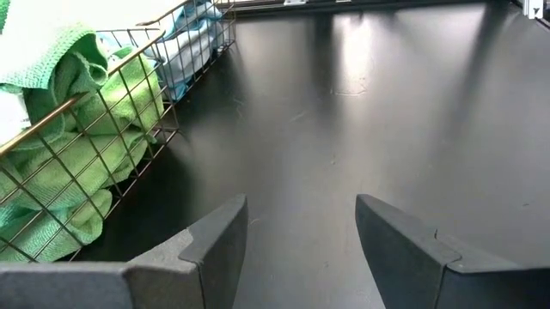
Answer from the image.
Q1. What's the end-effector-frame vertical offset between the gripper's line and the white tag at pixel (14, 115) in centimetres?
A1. up: 2.2 cm

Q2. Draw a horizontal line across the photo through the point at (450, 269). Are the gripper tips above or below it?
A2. above

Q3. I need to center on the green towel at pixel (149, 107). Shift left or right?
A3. left

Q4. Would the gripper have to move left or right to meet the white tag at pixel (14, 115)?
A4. left

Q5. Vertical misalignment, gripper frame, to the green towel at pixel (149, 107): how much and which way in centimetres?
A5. up: 0.5 cm

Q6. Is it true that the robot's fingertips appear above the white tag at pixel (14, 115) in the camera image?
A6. no

